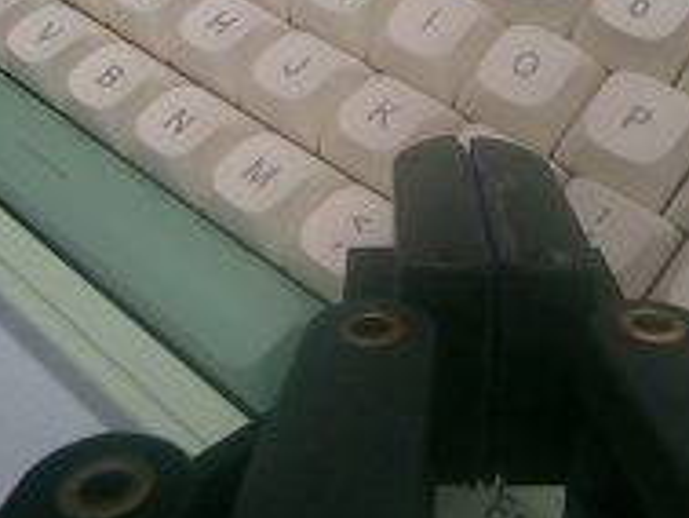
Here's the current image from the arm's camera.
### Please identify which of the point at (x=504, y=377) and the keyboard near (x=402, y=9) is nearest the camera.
point at (x=504, y=377)

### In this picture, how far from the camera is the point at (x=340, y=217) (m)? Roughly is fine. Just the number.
0.12

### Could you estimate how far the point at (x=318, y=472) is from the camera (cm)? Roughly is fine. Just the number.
6

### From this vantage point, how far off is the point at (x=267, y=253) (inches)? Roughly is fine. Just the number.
5

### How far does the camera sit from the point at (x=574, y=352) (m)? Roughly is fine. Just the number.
0.08

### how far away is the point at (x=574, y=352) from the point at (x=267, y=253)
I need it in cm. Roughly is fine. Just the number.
6

